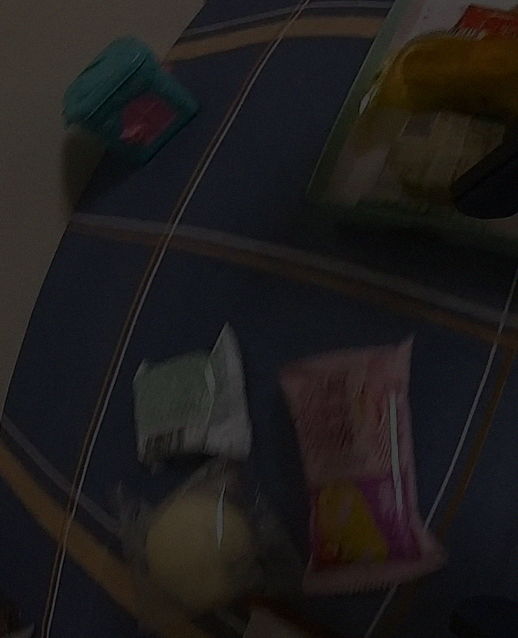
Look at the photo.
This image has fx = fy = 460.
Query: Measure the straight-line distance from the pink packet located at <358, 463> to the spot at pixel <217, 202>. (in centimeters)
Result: 20.2 centimeters
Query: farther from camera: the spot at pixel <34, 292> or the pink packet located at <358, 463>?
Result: the spot at pixel <34, 292>
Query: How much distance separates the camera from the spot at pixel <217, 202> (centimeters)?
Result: 30.2 centimeters
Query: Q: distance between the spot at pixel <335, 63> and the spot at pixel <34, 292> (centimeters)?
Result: 32.0 centimeters
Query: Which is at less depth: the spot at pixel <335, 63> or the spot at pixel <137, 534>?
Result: the spot at pixel <137, 534>
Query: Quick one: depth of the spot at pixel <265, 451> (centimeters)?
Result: 22.7 centimeters
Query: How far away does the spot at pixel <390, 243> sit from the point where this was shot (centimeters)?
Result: 22.8 centimeters
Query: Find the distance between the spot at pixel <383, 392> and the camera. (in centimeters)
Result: 17.7 centimeters
